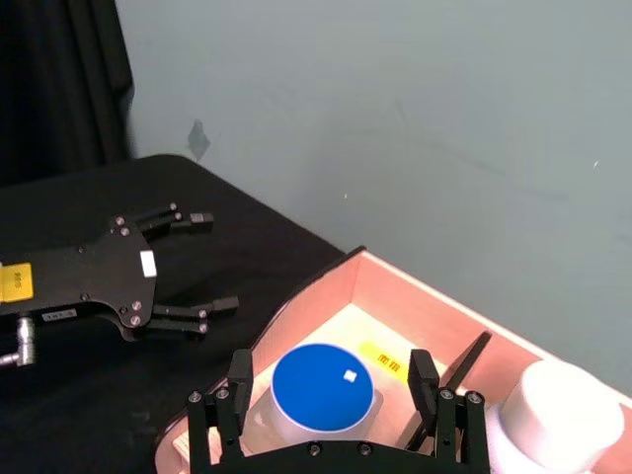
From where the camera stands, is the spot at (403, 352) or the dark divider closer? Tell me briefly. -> The nearer one is the dark divider.
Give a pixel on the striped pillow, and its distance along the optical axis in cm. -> The camera can't see the striped pillow from here.
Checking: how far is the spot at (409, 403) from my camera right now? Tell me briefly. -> Estimated at 26.0 centimetres.
